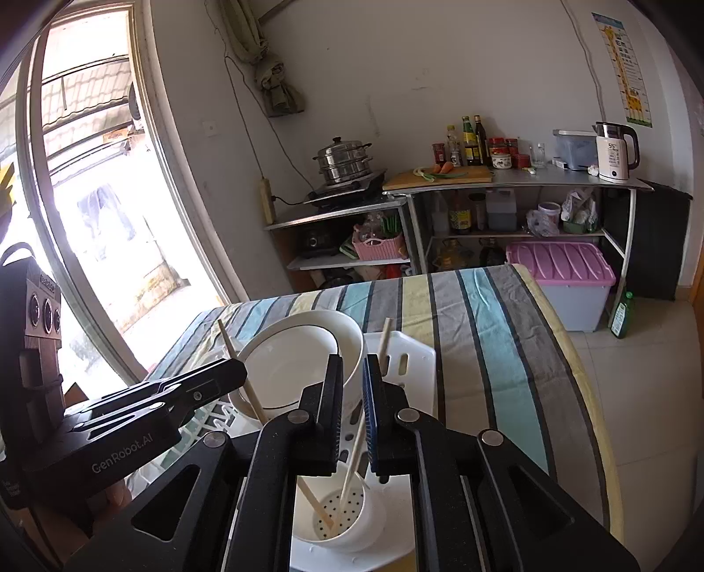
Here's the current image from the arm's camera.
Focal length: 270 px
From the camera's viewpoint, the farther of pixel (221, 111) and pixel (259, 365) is pixel (221, 111).
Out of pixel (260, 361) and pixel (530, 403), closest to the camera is pixel (530, 403).
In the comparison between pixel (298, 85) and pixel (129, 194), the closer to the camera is pixel (298, 85).
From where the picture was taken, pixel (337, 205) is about 114.3 centimeters away.
